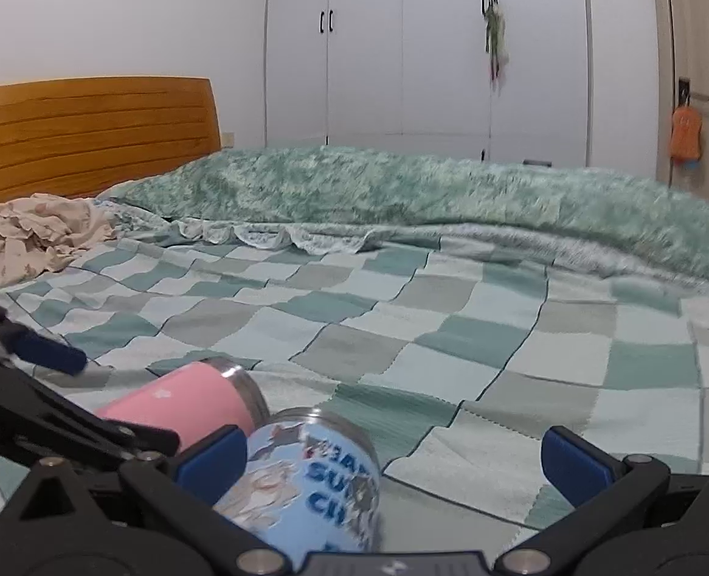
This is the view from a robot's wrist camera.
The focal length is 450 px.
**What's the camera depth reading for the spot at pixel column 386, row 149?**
7.1 feet

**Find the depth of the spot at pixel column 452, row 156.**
6.6 feet

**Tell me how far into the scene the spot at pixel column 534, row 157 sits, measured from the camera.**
5.9 feet

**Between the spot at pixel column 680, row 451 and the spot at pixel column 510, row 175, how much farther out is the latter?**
1.9 feet

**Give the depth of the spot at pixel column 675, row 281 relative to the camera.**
1.9 feet

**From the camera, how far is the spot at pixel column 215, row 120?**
6.9 feet

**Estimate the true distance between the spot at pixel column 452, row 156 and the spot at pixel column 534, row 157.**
1.3 feet

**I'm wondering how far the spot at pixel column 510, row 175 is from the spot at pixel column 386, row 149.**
4.6 feet

